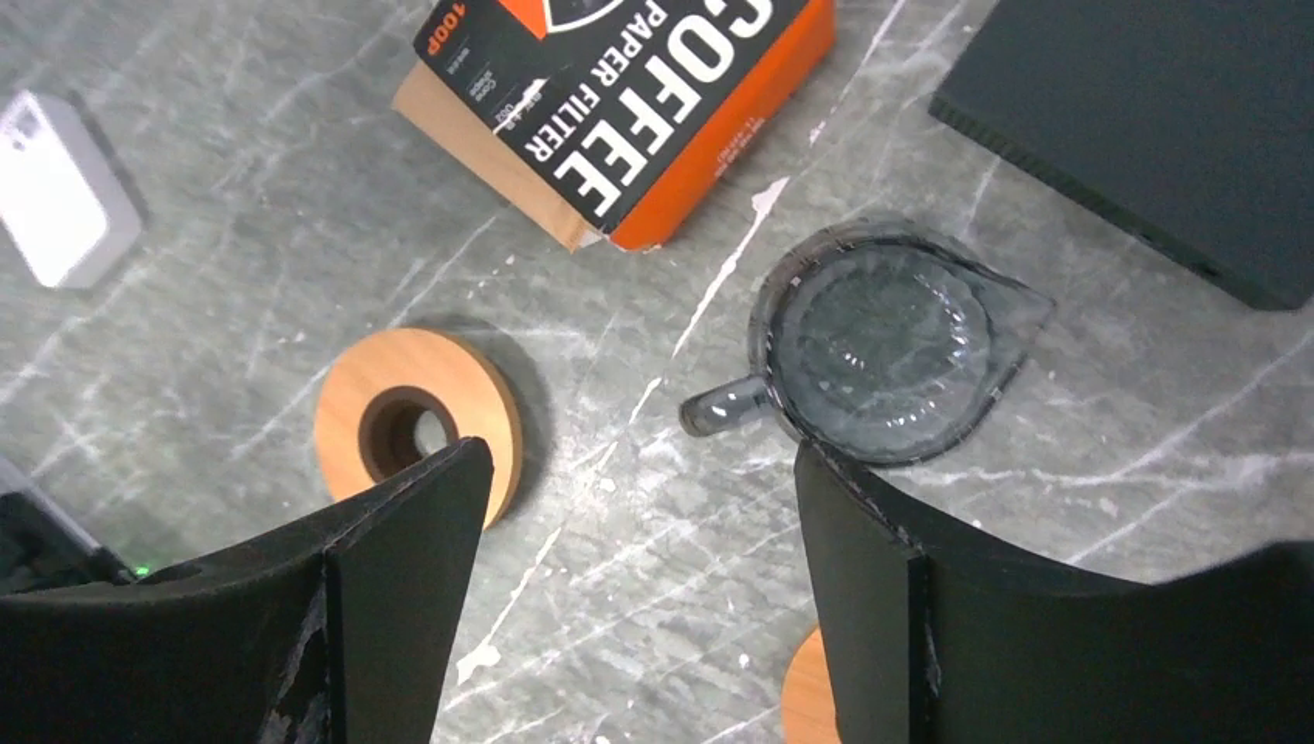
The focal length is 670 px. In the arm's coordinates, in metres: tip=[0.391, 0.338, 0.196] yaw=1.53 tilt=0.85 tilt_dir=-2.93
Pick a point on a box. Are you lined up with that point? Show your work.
Box: pixel (600, 101)
Where the gripper would land if lowered vertically: (731, 406)
Error right in the image ≈ -0.061 m
Error up in the image ≈ 0.123 m
Image right, in the arm's axes = (cos(yaw), sin(yaw)) = (cos(1.53), sin(1.53)) = (0.041, 0.999)
Image up, in the arm's axes = (-sin(yaw), cos(yaw)) = (-0.999, 0.041)
Move = error right × image right + error up × image up = -0.061 × (0.041, 0.999) + 0.123 × (-0.999, 0.041) = (-0.125, -0.056) m
New position = tip + move = (0.391, 0.338) + (-0.125, -0.056) = (0.266, 0.282) m
Distance to move = √((-0.125)² + (-0.056)²) = 0.137 m
Lined up (within 0.02 m)? 0.137 ≥ 0.02, so no
